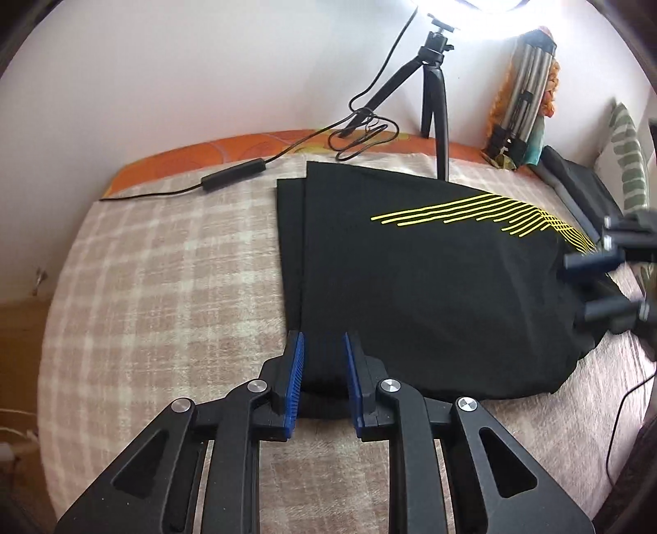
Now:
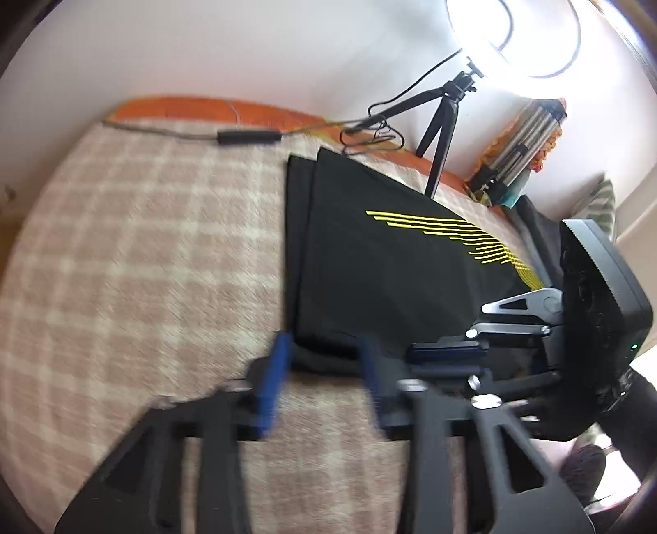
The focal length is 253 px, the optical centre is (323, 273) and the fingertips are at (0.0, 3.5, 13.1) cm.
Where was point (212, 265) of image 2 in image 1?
[211, 320]
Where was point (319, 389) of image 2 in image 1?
[337, 433]
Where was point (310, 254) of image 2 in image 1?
[309, 286]
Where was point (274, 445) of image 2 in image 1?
[293, 492]
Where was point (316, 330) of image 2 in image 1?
[325, 373]
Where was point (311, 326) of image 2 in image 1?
[317, 368]
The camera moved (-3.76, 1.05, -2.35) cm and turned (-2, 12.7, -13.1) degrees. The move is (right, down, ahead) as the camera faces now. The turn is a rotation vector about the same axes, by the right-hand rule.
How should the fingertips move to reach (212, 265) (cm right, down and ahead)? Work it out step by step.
Same point in image 1: (211, 320)
Lens distortion: small
Corrected for the turn = (211, 320) rotated by (2, -12.7, 13.1) degrees = (128, 280)
Parallax in x = 128 - 212 = -84 px
Pixels from centre = 128 - 323 = -195 px
Depth = (focal length * move right - pixels from centre * move ahead) / parallax = (253 * (-3.76) - (-195) * (-2.35)) / (-84) = (-951.28 - 458.25) / (-84) = -1409.53 / (-84) = 16.8 cm
Right of the camera ≈ -7.9 cm
Down from the camera ≈ -0.6 cm
From the fingertips = (right, down, depth) - fingertips = (-7.9, -0.6, 16.8) - (0.0, 3.5, 13.1) = (-7.9, -4.1, 3.7) cm
Is that point where the fingertips would close? no
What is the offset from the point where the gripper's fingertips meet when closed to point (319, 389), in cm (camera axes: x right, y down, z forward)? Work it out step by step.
Same point in image 1: (337, 433)
Lens distortion: large, but it mostly cancels out here
Corrected for the turn = (337, 433) rotated by (2, -12.7, 13.1) degrees = (245, 418)
Parallax in x = 245 - 319 = -74 px
Pixels from centre = 245 - 323 = -78 px
Depth = (focal length * move right - pixels from centre * move ahead) / parallax = (253 * (-3.76) - (-78) * (-2.35)) / (-74) = (-951.28 - 183.3) / (-74) = -1134.58 / (-74) = 15.3 cm
Right of the camera ≈ -0.3 cm
Down from the camera ≈ 7.5 cm
From the fingertips = (right, down, depth) - fingertips = (-0.3, 7.5, 15.3) - (0.0, 3.5, 13.1) = (-0.3, 4.0, 2.2) cm
Is that point where the fingertips would close? no
